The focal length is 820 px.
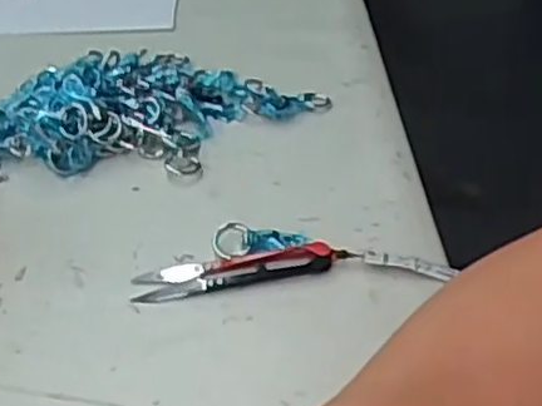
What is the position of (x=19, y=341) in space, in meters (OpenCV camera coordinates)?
(-0.125, 0.069, 0.402)

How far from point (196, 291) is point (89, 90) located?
0.187 meters

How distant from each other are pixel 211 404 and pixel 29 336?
0.341ft

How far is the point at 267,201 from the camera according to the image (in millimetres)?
492

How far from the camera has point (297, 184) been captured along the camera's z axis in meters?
0.504

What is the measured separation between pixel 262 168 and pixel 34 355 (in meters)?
0.194

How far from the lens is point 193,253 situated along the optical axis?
0.449 metres

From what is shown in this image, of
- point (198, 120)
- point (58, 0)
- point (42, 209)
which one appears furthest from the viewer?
point (58, 0)

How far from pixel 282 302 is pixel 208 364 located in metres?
0.054

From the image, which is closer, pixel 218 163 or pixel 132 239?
pixel 132 239

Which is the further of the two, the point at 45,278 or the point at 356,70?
the point at 356,70

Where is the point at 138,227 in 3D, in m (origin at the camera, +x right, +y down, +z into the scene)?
(-0.076, 0.014, 0.470)

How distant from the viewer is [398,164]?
0.511 meters

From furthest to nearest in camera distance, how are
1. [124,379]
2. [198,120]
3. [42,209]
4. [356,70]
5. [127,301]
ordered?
[356,70]
[198,120]
[42,209]
[127,301]
[124,379]

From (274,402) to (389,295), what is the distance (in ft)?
0.287

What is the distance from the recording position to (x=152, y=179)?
1.676 feet

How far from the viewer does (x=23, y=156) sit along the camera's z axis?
52.8cm

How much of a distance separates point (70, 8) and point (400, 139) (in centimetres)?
37.0

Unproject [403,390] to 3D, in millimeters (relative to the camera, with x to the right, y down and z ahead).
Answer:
(47, 67, 289)

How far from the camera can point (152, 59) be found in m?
0.617

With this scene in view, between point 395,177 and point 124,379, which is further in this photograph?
point 395,177

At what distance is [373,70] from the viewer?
0.614 metres

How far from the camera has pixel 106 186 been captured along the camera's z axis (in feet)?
1.666
